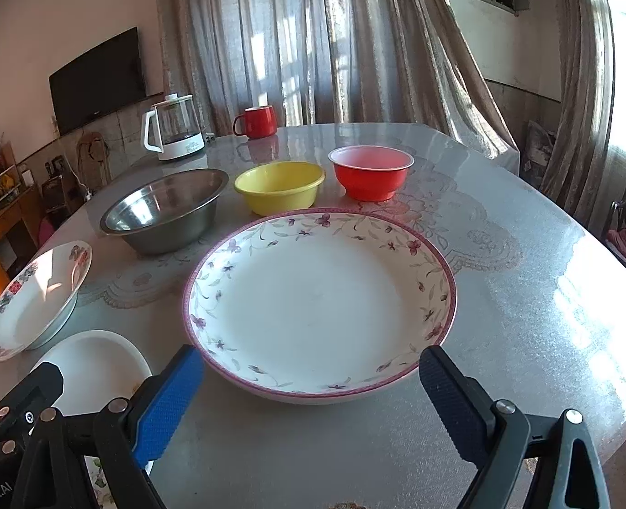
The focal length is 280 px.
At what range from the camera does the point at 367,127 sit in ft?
2.515

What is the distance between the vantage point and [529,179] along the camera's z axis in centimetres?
186.3

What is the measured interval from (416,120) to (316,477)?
185.1cm

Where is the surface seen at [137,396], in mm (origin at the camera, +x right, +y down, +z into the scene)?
(-54, 43, 65)

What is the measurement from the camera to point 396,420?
136mm

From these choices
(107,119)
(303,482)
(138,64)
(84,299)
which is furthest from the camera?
(107,119)

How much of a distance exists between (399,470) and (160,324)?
0.207 meters

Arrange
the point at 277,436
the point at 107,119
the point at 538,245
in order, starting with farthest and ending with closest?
the point at 107,119 > the point at 538,245 > the point at 277,436

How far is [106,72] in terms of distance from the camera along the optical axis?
53.37 inches

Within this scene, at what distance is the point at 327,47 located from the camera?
1.453 meters

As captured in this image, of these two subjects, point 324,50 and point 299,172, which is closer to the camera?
point 299,172

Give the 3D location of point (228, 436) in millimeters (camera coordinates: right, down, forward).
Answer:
(-49, 105, 133)

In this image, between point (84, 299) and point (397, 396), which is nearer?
point (397, 396)

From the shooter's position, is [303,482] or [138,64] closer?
[303,482]

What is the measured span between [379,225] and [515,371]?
0.182 m

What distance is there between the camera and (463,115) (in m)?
1.488

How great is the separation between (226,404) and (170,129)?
27.33 inches

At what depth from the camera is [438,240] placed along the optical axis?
11.01 inches

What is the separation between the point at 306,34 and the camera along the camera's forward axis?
1.386 meters

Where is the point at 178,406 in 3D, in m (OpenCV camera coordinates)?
(-0.046, 0.051, 0.078)

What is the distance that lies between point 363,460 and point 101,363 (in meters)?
0.192

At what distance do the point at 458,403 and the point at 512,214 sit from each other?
364mm

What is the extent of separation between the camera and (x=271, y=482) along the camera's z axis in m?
0.110
